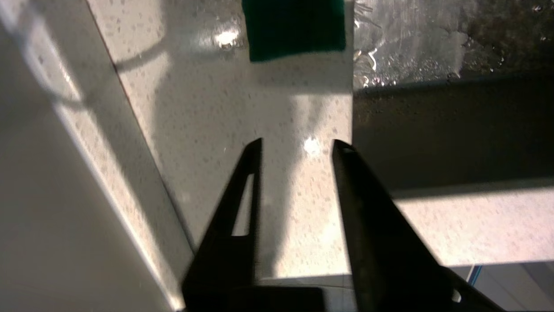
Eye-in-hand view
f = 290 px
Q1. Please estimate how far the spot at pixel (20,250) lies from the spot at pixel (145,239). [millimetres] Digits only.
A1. 93

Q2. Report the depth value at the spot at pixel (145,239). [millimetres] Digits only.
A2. 232

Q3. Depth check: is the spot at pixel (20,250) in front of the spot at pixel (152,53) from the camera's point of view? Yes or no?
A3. Yes.

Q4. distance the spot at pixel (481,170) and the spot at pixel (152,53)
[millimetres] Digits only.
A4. 297

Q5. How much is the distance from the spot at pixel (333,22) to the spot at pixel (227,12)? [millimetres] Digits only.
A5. 72

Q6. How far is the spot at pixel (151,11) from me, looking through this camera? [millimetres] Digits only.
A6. 187

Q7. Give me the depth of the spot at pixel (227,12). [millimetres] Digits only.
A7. 189

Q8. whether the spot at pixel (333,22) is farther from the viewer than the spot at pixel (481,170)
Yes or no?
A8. No.

